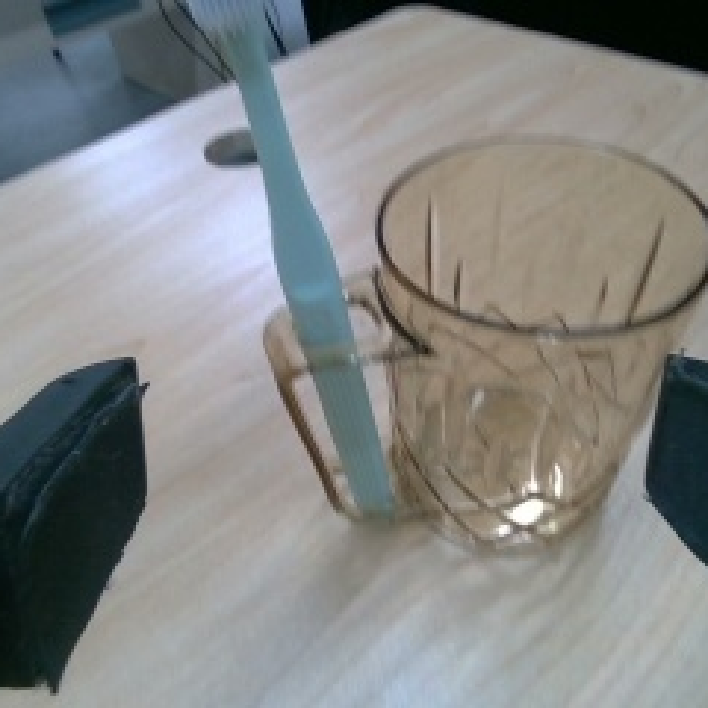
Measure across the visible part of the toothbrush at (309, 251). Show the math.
Real size: about 1.2 cm
Endpoints: (276, 262), (329, 245)
Size in pixels = sqrt((329 - 276)^2 + (262 - 245)^2) = 56 px
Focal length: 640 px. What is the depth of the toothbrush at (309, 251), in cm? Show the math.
Depth = focal length * real size / size in pixels = 640 * 1.2 / 56 = 13.7 cm
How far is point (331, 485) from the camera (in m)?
0.221
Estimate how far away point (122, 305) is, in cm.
30.3
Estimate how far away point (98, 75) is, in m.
2.116
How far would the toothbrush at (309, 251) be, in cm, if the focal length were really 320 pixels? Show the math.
Depth = focal length * real size / size in pixels = 320 * 1.2 / 56 = 6.9 cm
